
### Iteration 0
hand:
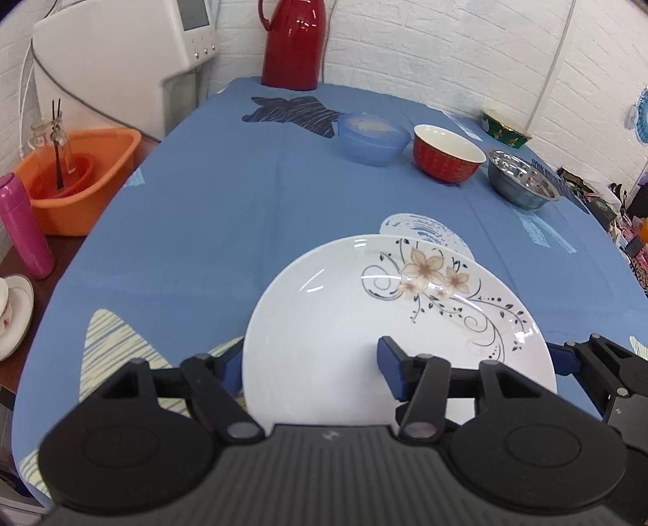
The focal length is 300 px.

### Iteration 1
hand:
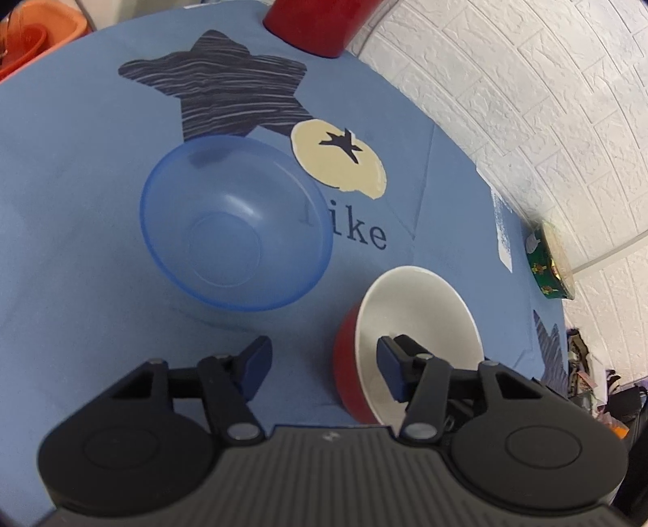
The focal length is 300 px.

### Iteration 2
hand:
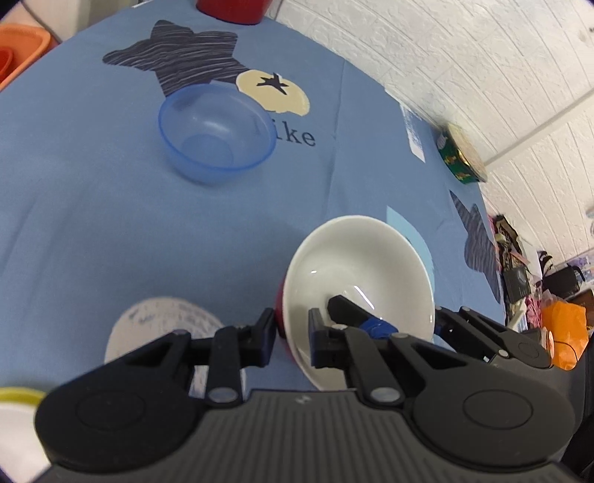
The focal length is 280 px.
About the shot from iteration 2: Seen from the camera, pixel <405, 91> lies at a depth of 0.54 meters.
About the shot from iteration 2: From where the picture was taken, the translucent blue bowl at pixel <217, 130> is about 0.25 meters away.
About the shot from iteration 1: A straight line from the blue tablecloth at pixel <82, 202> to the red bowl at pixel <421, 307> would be 0.23 meters long.
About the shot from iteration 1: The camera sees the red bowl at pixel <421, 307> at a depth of 0.20 meters.
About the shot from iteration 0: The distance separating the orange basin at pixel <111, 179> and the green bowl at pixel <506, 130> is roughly 0.89 meters.
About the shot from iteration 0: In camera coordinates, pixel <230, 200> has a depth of 0.28 meters.
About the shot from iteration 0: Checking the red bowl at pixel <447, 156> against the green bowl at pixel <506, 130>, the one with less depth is the red bowl.
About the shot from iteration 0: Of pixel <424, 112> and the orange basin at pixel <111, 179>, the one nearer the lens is the orange basin at pixel <111, 179>.
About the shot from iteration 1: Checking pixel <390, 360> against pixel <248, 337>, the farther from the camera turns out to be pixel <248, 337>.
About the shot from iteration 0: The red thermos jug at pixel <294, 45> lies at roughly 0.52 meters from the camera.
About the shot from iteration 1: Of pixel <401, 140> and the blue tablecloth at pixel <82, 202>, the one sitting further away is pixel <401, 140>.
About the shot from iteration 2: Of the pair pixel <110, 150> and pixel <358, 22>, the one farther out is pixel <358, 22>.
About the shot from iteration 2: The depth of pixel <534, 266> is 0.78 meters.
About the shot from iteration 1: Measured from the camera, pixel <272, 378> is 0.16 meters away.
